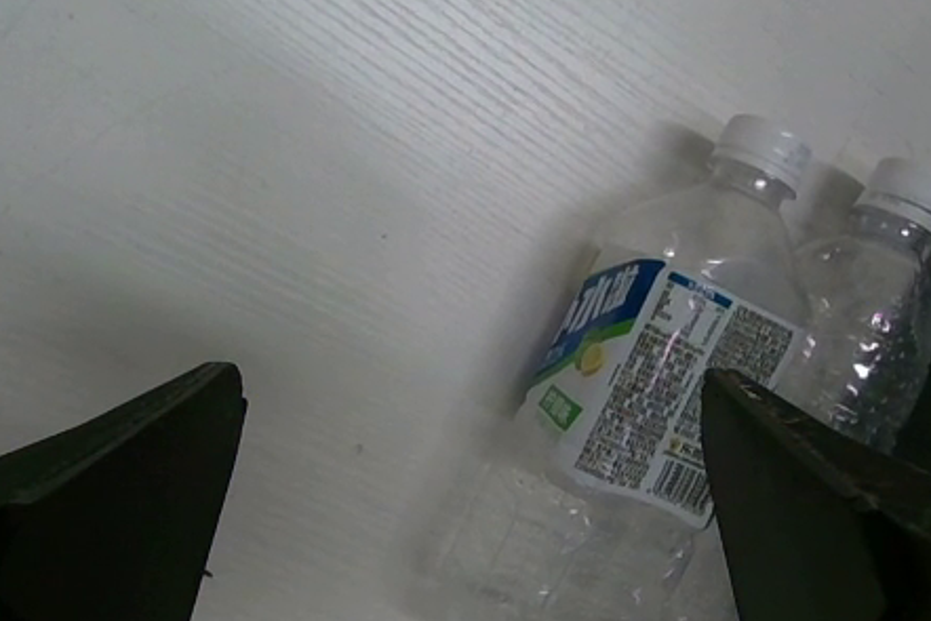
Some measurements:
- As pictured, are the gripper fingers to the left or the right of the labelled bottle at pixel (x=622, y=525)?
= left
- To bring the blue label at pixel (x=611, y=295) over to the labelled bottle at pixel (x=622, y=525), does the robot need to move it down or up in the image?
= down
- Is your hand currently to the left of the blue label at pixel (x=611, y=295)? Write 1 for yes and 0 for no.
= 1
